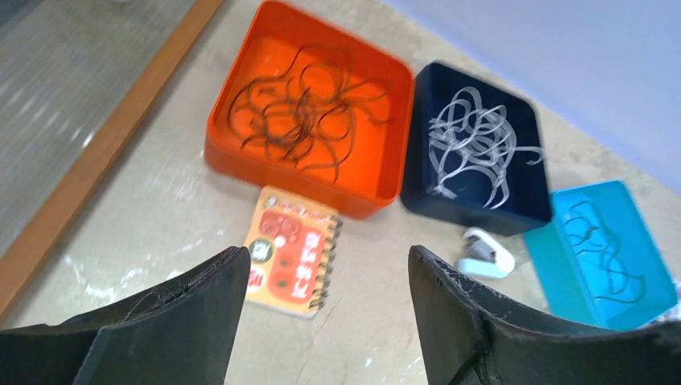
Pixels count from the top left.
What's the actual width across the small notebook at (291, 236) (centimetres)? 8.1 centimetres
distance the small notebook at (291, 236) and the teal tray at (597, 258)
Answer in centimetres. 46.6 centimetres
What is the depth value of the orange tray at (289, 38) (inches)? 15.7 inches
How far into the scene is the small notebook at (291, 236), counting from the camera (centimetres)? 32.5 centimetres
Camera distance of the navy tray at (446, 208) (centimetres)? 37.5 centimetres
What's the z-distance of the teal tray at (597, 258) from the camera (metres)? 0.509 metres
